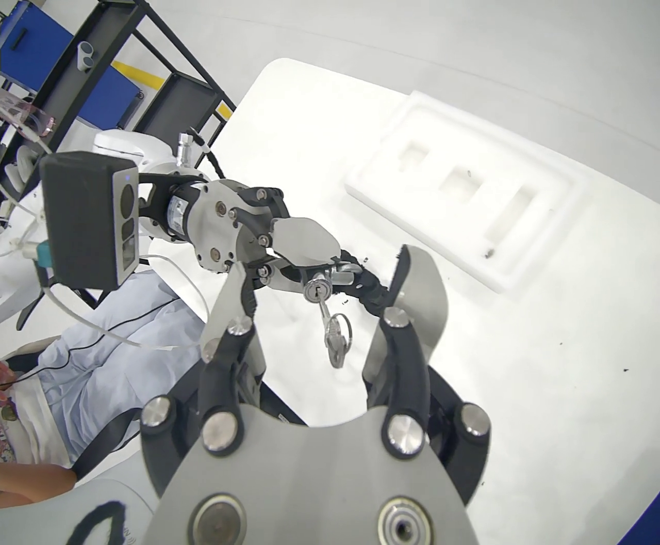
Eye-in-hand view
| closer one (the foam tray seen at (464,238), the point at (109,85)) | foam tray seen at (464,238) |
| camera depth of the point at (300,305) (metres) | 0.457 |
| measured distance the foam tray seen at (464,238) to the point at (324,277) (metres) | 0.295 |
| which farther the point at (324,277) vs the point at (406,86) | point at (406,86) |
| the point at (316,362) range from camera (metres) | 0.430 |
| the point at (109,85)–the point at (406,86) distance (metres) | 1.948 |
| depth at the point at (481,495) (metres) | 0.322 |
